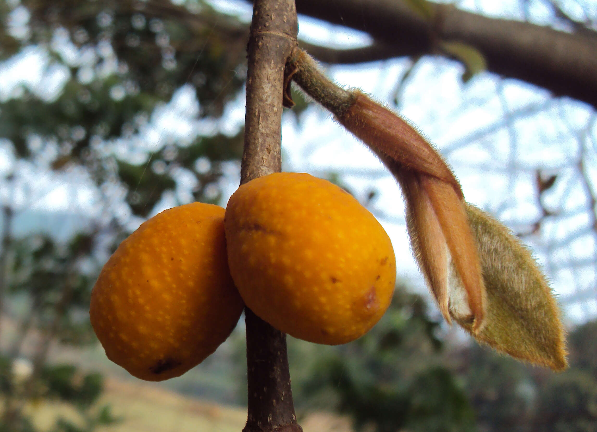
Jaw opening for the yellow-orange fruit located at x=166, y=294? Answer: 1.9 cm
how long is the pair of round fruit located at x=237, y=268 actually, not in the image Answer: 3.8 cm
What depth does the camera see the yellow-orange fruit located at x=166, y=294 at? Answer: 8.5 cm
